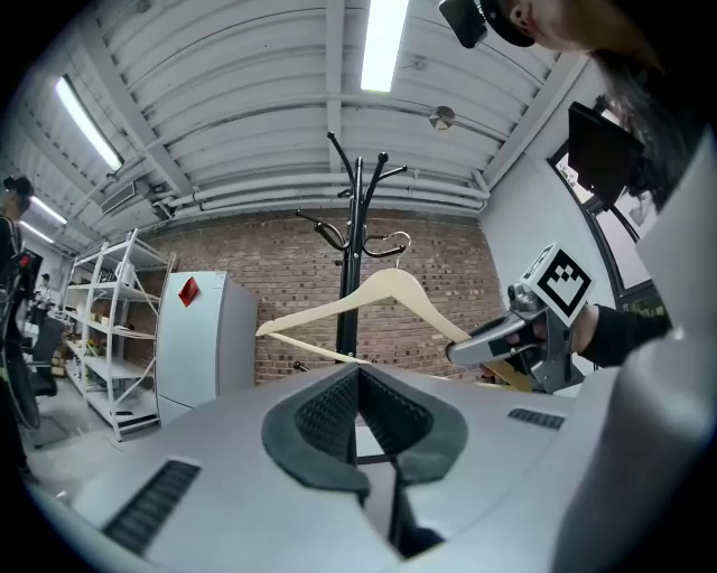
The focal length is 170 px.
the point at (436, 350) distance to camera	145 centimetres
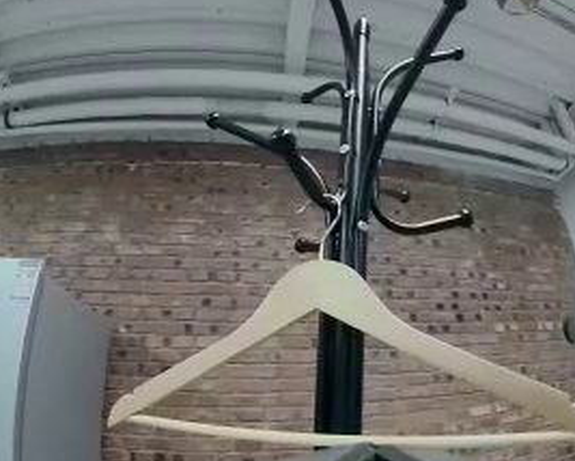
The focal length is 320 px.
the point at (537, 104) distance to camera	188 centimetres
